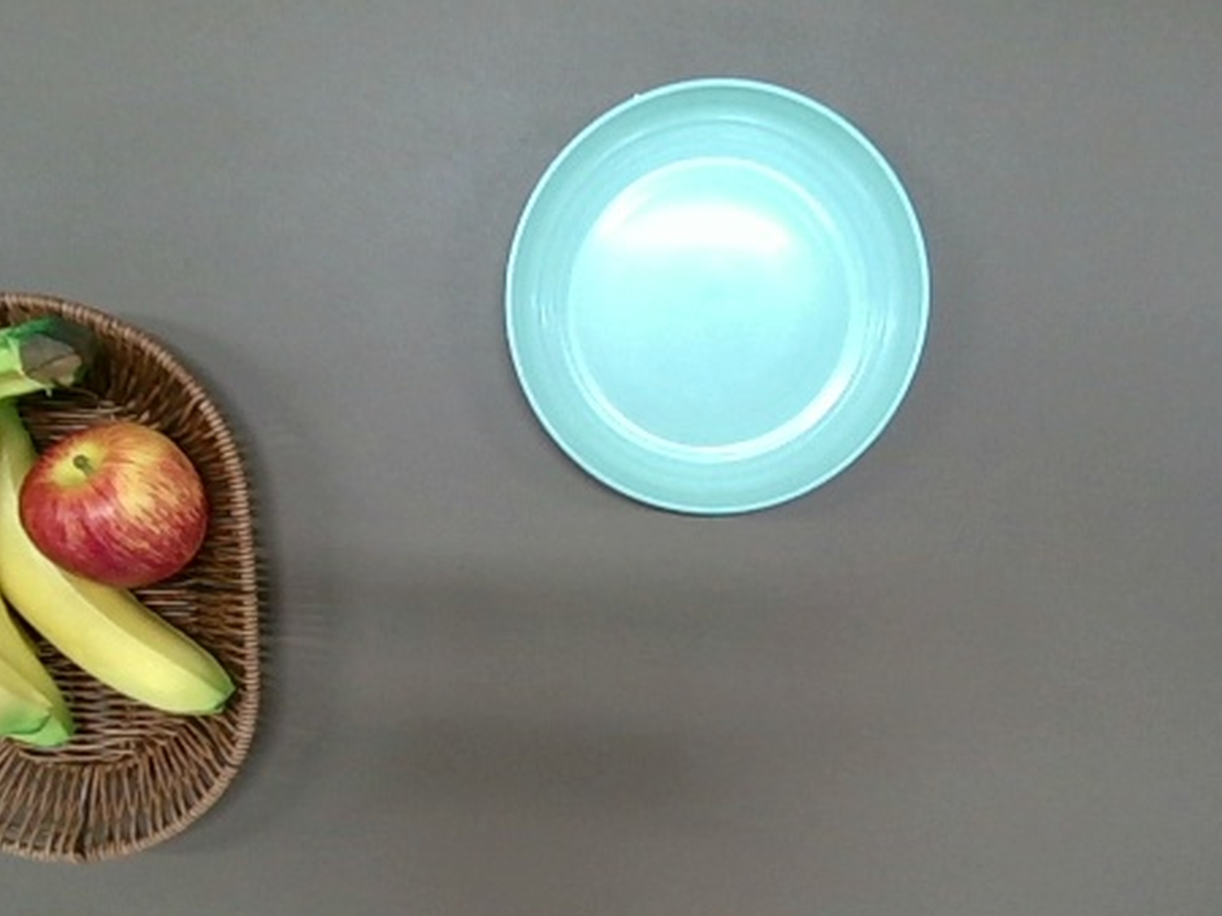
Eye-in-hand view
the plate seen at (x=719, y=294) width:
20 centimeters.
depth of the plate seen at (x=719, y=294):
51 centimeters.
